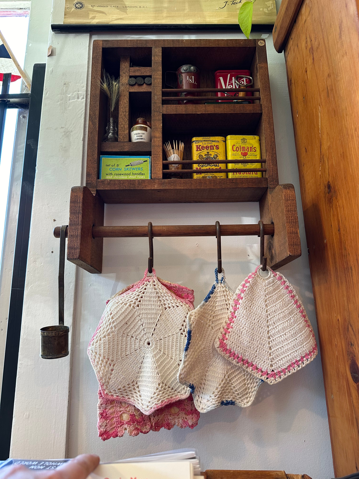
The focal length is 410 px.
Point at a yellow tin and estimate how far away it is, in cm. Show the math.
Location: (243, 153)
Edge pixels: (240, 134), (248, 177)
Size in the image = sqrt((248 - 240)**2 + (177 - 134)**2) = 44 px
Real size ~ 8.9 cm
Depth = focal length * real size / size in the image = 410 * 8.9 / 44 = 82.9 cm
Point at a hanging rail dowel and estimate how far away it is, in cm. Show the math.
Location: (174, 232)
Edge pixels: (53, 232), (274, 230)
Size in the image = sqrt((274 - 53)**2 + (232 - 230)**2) = 221 px
Real size ~ 39.8 cm
Depth = focal length * real size / size in the image = 410 * 39.8 / 221 = 73.8 cm
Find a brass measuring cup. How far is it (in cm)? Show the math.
Location: (60, 331)
Edge pixels: (53, 358), (65, 224)
Size in the image = sqrt((65 - 53)**2 + (358 - 224)**2) = 135 px
Real size ~ 22.6 cm
Depth = focal length * real size / size in the image = 410 * 22.6 / 135 = 68.6 cm
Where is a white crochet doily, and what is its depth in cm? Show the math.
Location: (142, 346)
Edge pixels: (135, 405), (153, 269)
Size in the image = sqrt((153 - 135)**2 + (405 - 269)**2) = 137 px
Real size ~ 23.9 cm
Depth = focal length * real size / size in the image = 410 * 23.9 / 137 = 71.5 cm
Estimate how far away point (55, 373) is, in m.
0.793
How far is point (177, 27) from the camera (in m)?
0.948
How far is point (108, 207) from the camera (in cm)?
87.2
